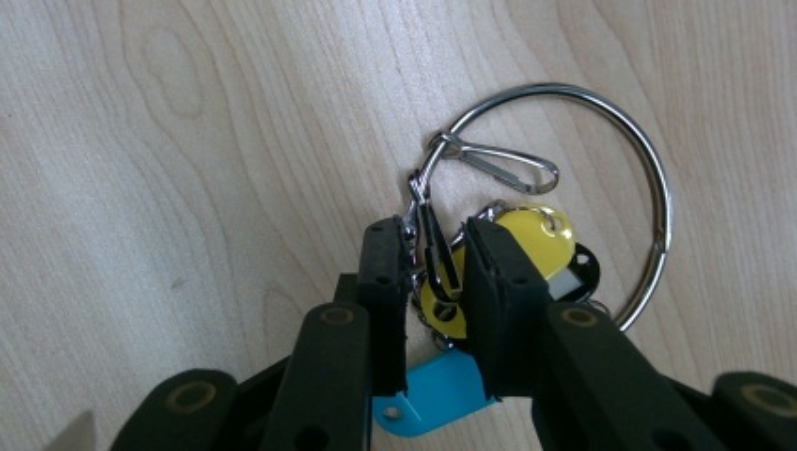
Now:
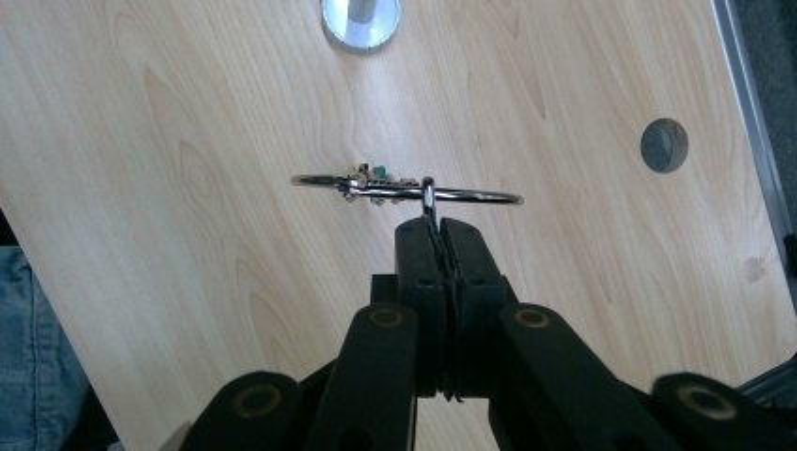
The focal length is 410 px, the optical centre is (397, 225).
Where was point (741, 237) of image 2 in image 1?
out of view
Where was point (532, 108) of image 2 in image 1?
out of view
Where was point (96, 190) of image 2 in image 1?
out of view
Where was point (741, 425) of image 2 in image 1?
on the gripper
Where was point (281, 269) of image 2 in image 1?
hidden
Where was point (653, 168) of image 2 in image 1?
out of view
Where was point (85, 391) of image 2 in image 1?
out of view
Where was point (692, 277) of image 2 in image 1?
out of view
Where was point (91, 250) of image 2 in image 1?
out of view
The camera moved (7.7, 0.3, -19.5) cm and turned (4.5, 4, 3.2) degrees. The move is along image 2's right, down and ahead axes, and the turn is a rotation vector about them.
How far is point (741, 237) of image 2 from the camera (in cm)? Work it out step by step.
Match in image 1: out of view, so can't triangulate
Estimated depth ≈ 39.6 cm
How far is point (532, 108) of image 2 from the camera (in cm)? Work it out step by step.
Match in image 1: out of view, so can't triangulate
Estimated depth ≈ 34.5 cm
